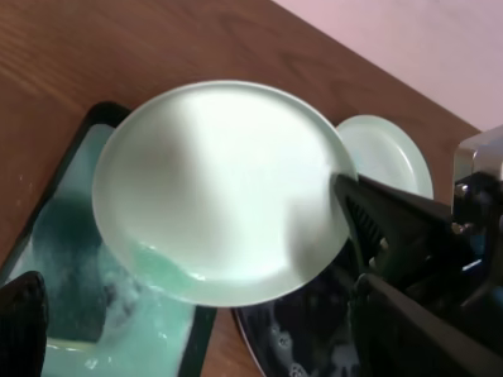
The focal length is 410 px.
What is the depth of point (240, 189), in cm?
29.5
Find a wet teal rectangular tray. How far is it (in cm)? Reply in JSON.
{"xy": [125, 332], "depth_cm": 36.7}
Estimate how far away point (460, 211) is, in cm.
19.0
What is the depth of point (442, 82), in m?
0.696
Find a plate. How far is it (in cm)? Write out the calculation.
Position in the image: (220, 223)
Edge pixels: (208, 305), (237, 82)
Apparent size = √((237 − 208)² + (305 − 82)²) = 225 px
Actual size ≈ 16.3 cm
Distance = focal length × actual size ÷ apparent size = 410 × 16.3 ÷ 225 = 29.7 cm
